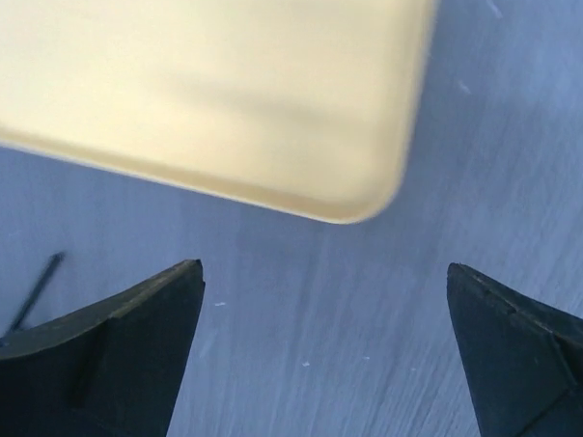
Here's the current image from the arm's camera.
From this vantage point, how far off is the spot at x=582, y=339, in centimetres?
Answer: about 7.3 cm
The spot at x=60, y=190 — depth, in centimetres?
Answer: about 31.3 cm
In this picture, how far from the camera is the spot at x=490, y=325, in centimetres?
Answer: about 10.5 cm
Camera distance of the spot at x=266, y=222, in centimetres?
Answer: about 25.6 cm
